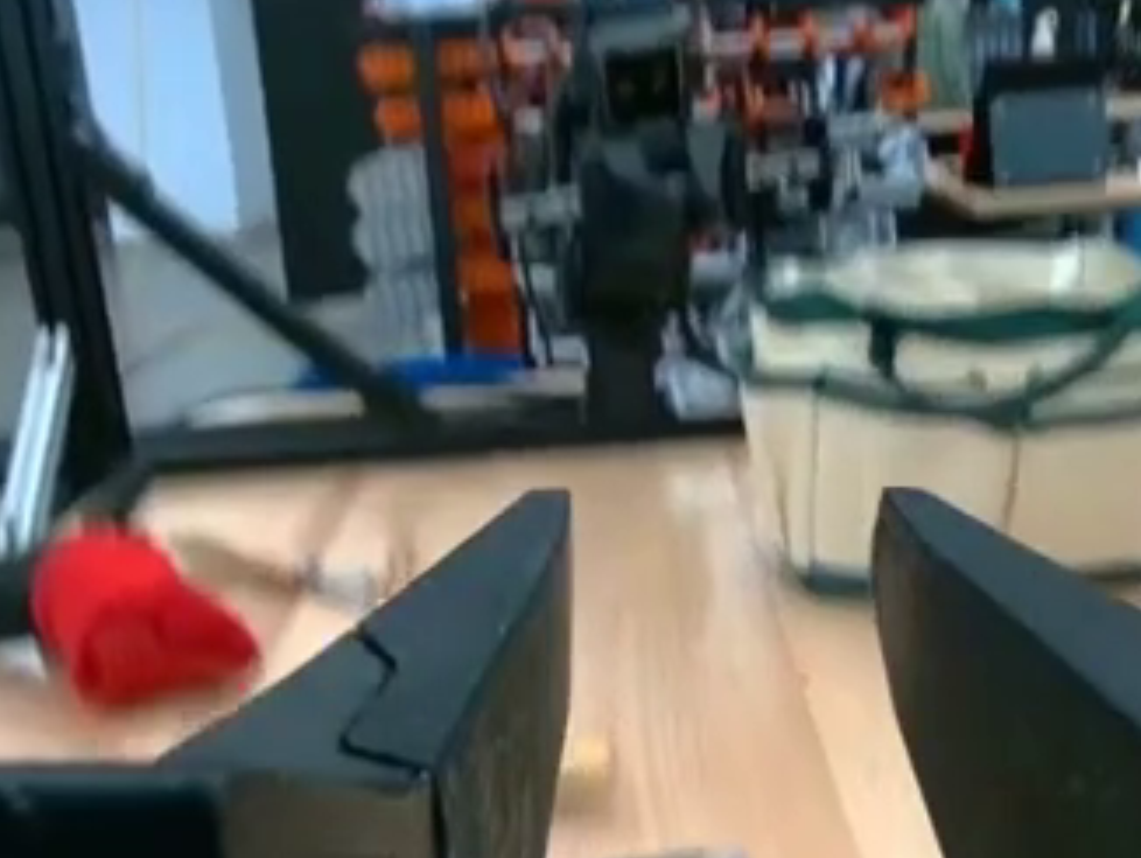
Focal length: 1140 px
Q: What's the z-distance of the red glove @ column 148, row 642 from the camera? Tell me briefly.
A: The camera is separated from the red glove @ column 148, row 642 by 47.4 cm.
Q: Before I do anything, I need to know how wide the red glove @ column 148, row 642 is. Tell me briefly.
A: The physical width of the red glove @ column 148, row 642 comes out to 6.1 cm.
